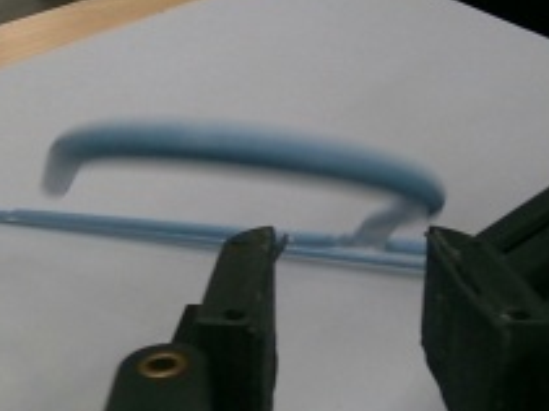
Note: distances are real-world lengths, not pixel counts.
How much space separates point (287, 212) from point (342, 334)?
73 millimetres

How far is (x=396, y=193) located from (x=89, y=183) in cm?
15.2

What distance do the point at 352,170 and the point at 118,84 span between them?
15.4 centimetres

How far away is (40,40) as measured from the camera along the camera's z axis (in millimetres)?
418

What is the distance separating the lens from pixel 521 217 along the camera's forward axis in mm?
159

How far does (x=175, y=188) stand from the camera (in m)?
0.281

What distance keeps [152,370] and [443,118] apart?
29.7 centimetres

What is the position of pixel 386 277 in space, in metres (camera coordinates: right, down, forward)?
(0.049, 0.031, 0.243)

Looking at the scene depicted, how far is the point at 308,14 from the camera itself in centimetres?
43.0

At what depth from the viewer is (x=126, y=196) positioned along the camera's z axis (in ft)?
0.904

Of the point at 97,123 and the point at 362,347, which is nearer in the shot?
the point at 362,347

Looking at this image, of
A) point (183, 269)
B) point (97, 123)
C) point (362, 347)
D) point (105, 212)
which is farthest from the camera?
point (97, 123)

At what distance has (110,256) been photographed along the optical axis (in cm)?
24.6

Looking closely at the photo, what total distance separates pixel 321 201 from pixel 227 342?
206 mm

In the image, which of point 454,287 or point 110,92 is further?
point 110,92

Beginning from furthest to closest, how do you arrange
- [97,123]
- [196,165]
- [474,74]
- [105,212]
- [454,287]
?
[474,74], [97,123], [196,165], [105,212], [454,287]

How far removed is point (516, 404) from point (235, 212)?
0.672 feet

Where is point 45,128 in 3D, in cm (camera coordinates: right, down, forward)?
(-12.4, -4.1, 31.2)

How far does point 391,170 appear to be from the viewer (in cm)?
29.7

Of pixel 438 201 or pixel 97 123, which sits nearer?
pixel 438 201

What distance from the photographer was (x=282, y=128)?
321 mm

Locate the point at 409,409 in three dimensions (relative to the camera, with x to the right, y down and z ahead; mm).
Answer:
(49, 73, 197)

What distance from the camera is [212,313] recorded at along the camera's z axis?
7.8cm
